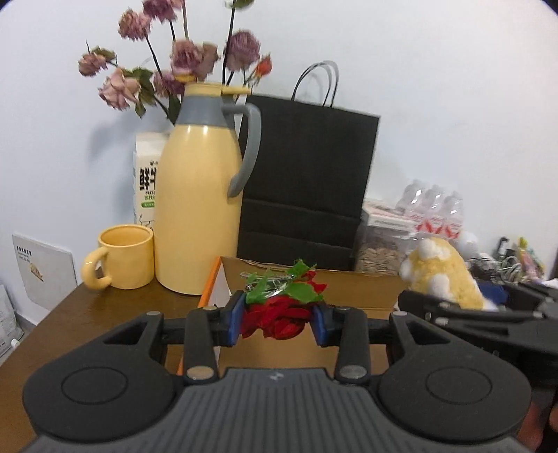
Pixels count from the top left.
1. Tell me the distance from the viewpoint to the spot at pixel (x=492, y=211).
The camera is 0.591m from the spot at pixel (x=492, y=211).
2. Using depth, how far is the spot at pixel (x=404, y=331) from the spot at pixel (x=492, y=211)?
Roughly 0.799m in a straight line.
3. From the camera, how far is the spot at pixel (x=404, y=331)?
0.080m or so.
